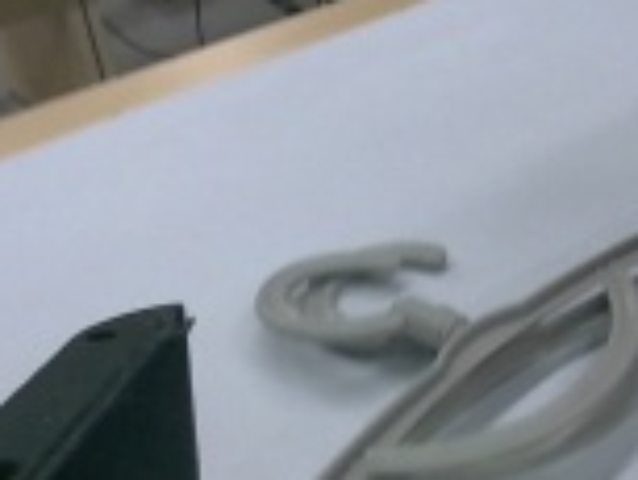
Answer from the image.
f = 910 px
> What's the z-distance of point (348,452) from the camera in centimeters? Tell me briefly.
The camera is 25.2 cm from point (348,452).
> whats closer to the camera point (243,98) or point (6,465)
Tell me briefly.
Going with point (6,465).
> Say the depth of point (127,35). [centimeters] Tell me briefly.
Estimated at 218.9 cm.
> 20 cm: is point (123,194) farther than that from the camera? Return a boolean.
True
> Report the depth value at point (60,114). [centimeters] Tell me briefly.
It's about 54.2 cm away.
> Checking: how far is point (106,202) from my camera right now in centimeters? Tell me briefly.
About 41.5 cm from the camera.
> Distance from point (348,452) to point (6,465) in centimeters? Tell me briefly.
It comes to 18.7 cm.
